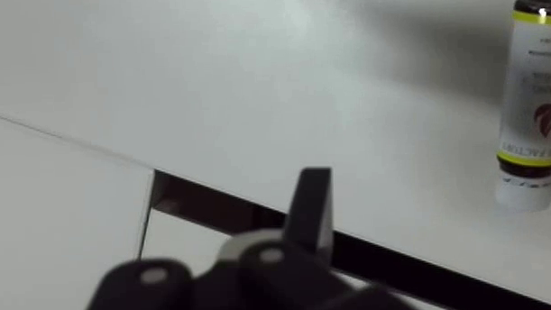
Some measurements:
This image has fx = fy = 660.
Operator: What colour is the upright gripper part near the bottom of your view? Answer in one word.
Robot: Black
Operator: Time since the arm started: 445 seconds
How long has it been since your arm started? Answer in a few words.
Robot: 445 seconds
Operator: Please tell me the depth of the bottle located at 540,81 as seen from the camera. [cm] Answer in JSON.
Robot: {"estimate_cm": 22}
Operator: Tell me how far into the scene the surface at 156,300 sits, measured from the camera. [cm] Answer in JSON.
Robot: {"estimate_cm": 11}
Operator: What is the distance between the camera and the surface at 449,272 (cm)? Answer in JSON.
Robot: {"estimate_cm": 29}
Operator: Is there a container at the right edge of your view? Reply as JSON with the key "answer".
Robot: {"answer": "yes"}
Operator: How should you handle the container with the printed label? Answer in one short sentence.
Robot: Grip it gently around the middle so it isn't squeezed or dropped.
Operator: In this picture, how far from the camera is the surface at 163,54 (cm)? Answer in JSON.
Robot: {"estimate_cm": 29}
